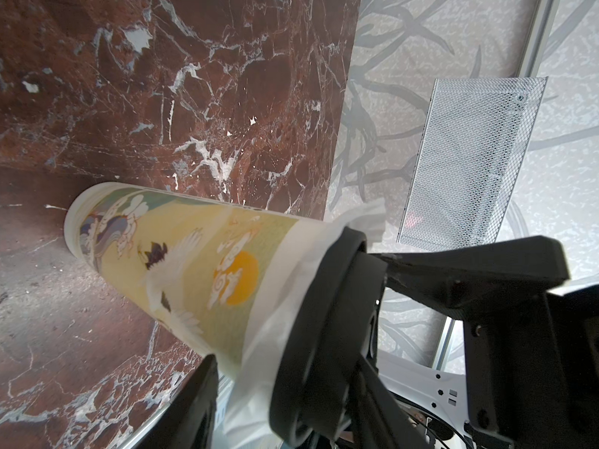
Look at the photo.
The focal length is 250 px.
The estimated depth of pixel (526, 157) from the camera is 0.615 m.
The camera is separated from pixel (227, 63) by 0.256 m.
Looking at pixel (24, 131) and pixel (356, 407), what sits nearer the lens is pixel (356, 407).
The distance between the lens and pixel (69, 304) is 0.162 m.
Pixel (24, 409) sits 0.150 m from the camera.
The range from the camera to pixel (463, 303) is 0.143 m.
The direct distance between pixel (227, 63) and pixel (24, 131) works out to 0.187 m.
